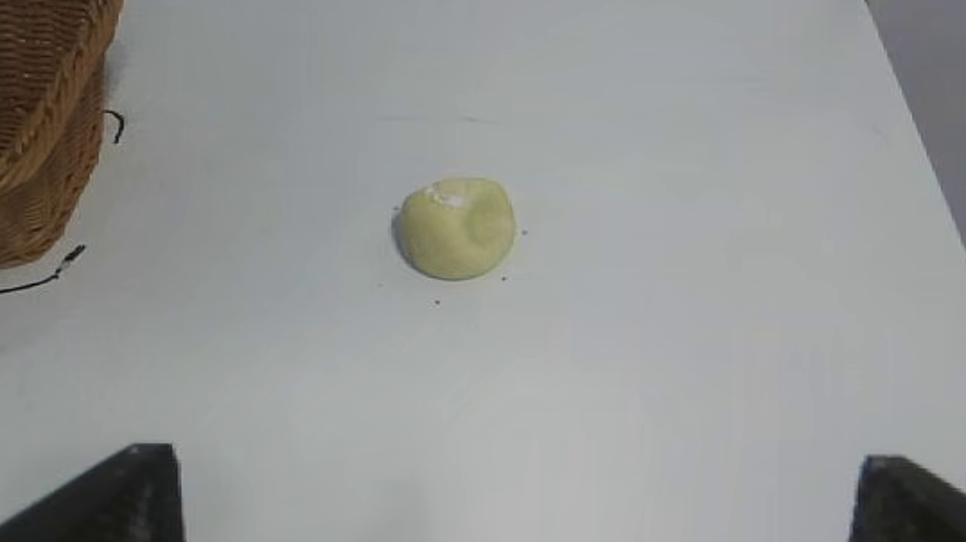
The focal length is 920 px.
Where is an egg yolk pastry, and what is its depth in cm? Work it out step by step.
Position in the image: (458, 228)
Endpoints: (445, 180), (465, 279)
Size in pixels = √((465 − 445)² + (279 − 180)²) = 101 px
Real size ≈ 5.1 cm
Depth = focal length × real size / size in pixels = 920 × 5.1 / 101 = 46.5 cm
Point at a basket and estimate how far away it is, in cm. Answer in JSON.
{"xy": [20, 207], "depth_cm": 44.5}
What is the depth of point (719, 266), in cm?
47.2
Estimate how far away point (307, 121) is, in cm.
56.1
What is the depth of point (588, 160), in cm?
53.1
